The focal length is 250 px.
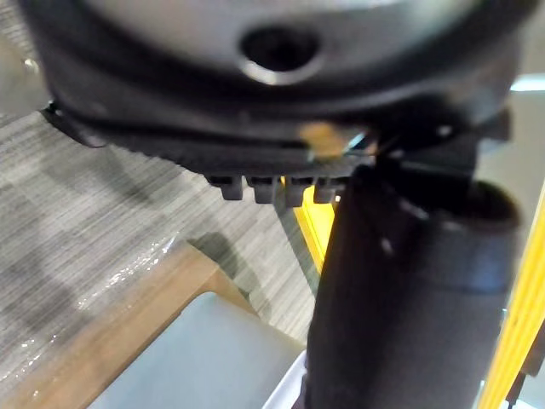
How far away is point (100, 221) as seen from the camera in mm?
622

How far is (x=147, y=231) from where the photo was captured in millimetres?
712

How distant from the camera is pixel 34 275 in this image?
1.838 ft

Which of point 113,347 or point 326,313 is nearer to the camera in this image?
point 326,313

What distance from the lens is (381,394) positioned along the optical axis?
5.3 cm

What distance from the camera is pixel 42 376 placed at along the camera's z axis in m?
0.567

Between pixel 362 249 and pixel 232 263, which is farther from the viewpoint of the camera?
pixel 232 263

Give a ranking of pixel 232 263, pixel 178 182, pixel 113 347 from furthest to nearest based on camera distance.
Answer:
pixel 232 263
pixel 178 182
pixel 113 347

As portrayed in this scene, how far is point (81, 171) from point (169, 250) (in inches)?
10.87

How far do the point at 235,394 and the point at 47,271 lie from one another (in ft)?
1.734

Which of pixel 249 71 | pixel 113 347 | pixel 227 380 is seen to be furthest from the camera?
pixel 113 347

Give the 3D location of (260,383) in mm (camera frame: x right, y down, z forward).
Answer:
(-35, 241, 371)

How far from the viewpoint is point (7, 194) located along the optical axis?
49.6 cm

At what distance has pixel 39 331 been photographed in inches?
23.46

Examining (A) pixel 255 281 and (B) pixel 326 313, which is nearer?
(B) pixel 326 313

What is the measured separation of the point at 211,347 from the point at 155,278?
0.945 ft

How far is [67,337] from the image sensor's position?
0.618 m

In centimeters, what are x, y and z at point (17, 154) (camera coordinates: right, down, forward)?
(-52.8, -12.6, 49.1)

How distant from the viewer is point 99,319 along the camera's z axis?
625mm

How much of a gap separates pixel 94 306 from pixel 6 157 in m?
0.388

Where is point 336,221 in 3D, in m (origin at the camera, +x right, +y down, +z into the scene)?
(0.012, 0.001, 0.060)

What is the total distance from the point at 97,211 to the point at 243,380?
1.713 feet

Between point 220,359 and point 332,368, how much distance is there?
0.441 m
